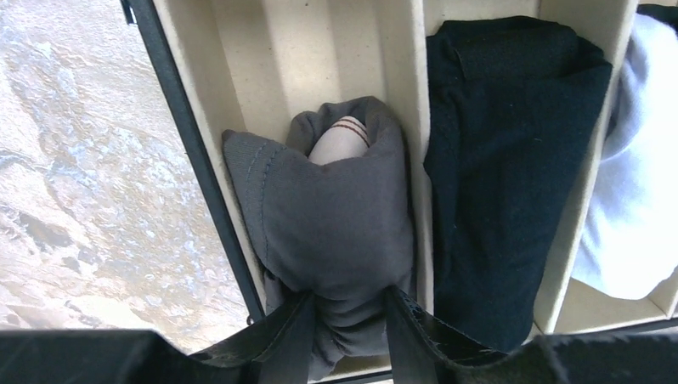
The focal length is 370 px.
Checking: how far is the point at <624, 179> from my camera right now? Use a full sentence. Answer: In camera coordinates, the point at <624, 179> has a depth of 114 mm.
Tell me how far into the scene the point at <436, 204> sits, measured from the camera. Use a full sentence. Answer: The point at <436, 204> is at a depth of 113 mm.
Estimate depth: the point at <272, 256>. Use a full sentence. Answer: The estimated depth of the point at <272, 256> from the camera is 117 mm.
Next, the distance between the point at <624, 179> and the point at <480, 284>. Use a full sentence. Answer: The point at <480, 284> lies at a distance from the point at <624, 179> of about 57 mm.
